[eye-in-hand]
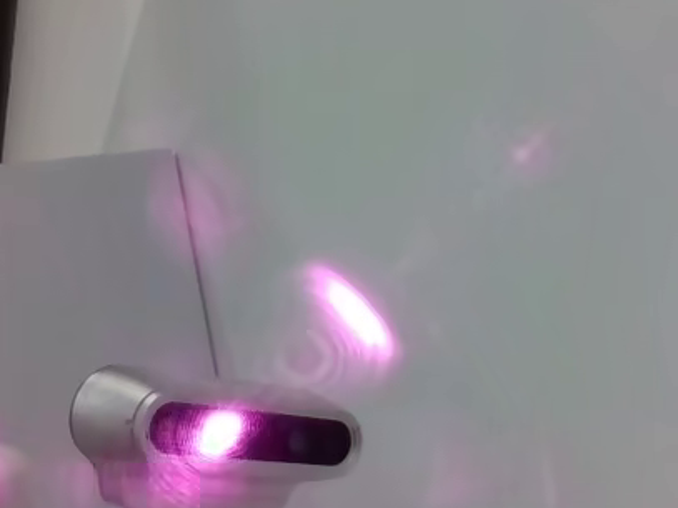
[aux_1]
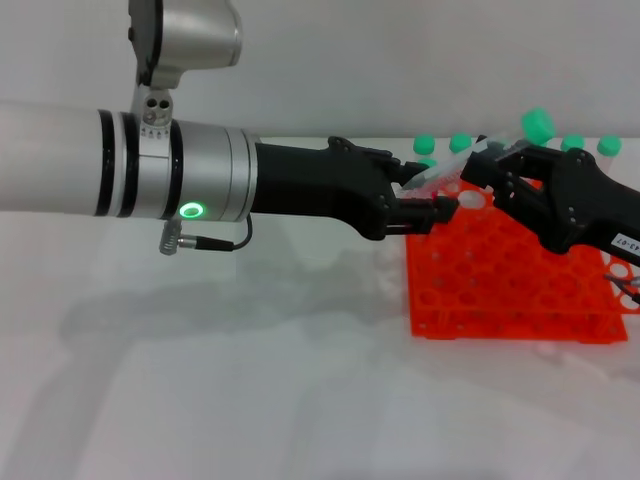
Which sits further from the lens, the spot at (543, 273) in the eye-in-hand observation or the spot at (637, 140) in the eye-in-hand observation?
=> the spot at (543, 273) in the eye-in-hand observation
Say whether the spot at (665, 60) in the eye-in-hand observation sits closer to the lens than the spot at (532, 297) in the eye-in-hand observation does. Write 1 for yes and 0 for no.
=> 1
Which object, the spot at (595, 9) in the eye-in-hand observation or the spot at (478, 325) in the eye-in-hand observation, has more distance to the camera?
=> the spot at (478, 325) in the eye-in-hand observation
